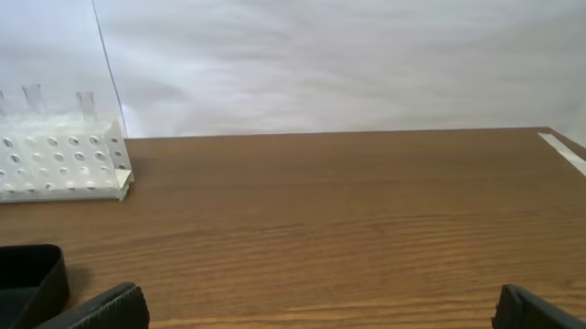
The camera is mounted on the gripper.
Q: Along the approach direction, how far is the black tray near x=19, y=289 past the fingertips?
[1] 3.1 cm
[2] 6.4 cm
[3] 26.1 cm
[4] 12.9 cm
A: 4
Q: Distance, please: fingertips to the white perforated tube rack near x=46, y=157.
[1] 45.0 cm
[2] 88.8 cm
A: 1
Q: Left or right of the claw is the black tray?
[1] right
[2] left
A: 2
